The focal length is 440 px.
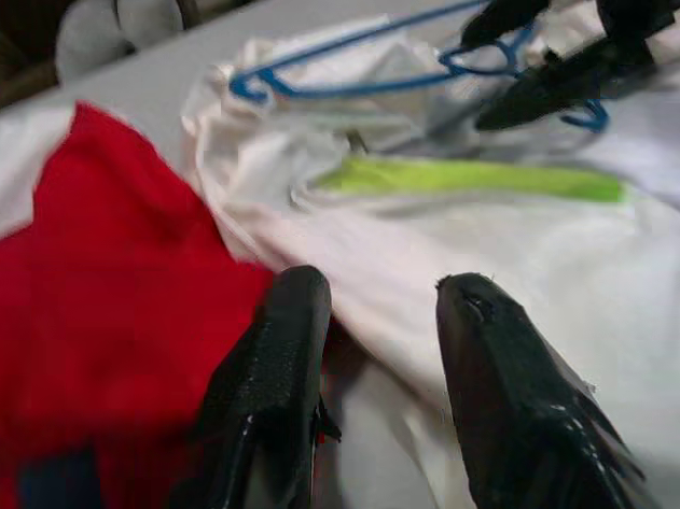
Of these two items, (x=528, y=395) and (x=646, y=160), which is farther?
(x=646, y=160)

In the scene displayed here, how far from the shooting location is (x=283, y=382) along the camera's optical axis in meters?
0.062

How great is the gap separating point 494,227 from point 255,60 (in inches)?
7.43

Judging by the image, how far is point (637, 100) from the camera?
0.281 metres

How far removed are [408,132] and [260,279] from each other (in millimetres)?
187

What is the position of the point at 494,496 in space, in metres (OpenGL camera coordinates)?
(0.023, -0.037, -0.065)

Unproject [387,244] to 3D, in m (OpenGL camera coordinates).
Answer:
(0.022, 0.004, -0.203)

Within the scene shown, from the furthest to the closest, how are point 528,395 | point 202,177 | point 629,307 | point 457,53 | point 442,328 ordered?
point 457,53 → point 202,177 → point 629,307 → point 442,328 → point 528,395

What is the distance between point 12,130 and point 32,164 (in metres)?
0.082

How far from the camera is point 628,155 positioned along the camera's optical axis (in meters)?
0.253

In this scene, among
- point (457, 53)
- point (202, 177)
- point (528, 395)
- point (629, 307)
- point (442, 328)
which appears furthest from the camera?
point (457, 53)

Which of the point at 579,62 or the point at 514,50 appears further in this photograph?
the point at 514,50

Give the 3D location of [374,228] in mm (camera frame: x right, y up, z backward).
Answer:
(17, 13, -215)

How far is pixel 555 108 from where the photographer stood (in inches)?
9.06

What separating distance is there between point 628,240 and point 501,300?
0.143 meters

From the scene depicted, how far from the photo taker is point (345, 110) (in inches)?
10.57

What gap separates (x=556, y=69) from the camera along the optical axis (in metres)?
0.229

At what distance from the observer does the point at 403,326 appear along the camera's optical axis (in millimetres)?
159

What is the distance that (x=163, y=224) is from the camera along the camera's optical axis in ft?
0.678

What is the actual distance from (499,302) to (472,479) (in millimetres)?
30

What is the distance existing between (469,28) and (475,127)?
0.236 feet

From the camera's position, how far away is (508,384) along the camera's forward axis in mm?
61

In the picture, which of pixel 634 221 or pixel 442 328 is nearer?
pixel 442 328
